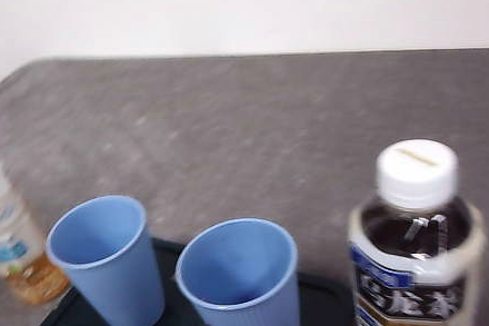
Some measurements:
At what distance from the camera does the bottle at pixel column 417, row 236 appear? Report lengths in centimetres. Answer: ~22.3 centimetres.
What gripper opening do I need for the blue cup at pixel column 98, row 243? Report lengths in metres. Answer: ~0.072 metres.
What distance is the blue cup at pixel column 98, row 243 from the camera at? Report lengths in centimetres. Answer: ~44.5 centimetres.
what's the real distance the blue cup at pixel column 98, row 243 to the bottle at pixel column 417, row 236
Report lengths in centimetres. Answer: ~28.8 centimetres.
